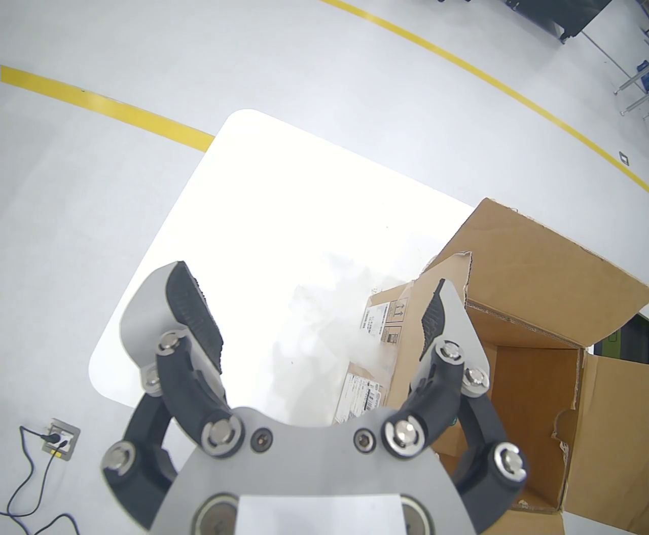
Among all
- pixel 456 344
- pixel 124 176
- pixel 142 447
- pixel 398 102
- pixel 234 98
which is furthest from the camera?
pixel 398 102

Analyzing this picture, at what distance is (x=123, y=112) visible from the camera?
107.6 cm

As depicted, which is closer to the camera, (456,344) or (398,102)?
(456,344)

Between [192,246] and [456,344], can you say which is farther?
[192,246]

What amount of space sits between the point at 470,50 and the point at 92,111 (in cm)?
256.9

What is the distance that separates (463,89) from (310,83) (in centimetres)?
112.5

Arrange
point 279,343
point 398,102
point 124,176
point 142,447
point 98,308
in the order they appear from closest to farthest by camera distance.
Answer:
point 142,447
point 279,343
point 98,308
point 124,176
point 398,102

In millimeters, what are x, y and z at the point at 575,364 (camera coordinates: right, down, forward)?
(395, 143, 336)

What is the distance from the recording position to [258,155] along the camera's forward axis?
0.48 m

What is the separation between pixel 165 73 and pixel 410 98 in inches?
55.37

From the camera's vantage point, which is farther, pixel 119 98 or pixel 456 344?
pixel 119 98

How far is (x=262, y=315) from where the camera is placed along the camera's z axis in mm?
421

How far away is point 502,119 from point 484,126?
8.46 inches

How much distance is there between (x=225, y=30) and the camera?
131.0 cm

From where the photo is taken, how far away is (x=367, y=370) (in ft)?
1.14

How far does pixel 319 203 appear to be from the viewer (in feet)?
1.60

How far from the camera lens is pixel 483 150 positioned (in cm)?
151.1

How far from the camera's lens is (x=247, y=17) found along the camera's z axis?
1364 mm

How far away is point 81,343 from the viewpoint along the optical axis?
2.751 ft

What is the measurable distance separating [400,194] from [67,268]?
1.22m

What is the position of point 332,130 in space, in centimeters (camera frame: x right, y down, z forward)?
(9.3, -75.8, 129.6)

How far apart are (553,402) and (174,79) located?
1.81 meters

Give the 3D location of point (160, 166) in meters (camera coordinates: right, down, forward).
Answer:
(-0.691, -0.462, 1.054)
